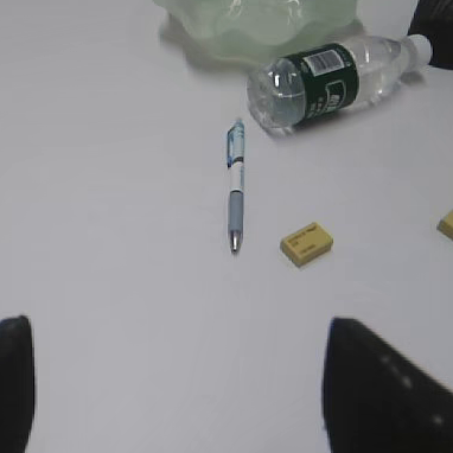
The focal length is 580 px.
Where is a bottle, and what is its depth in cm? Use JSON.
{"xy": [307, 84], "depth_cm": 48.6}
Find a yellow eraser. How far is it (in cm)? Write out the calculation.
Location: (310, 242)
Edge pixels: (286, 255), (326, 234)
Apparent size = sqrt((326 - 286)^2 + (255 - 234)^2) = 45 px
Physical size: about 3.4 cm
Depth = focal length * physical size / apparent size = 580 * 3.4 / 45 = 43.8 cm
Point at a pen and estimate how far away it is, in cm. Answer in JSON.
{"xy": [236, 135], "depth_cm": 50.6}
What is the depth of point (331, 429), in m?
0.113
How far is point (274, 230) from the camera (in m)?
0.442
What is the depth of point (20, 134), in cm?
52.1
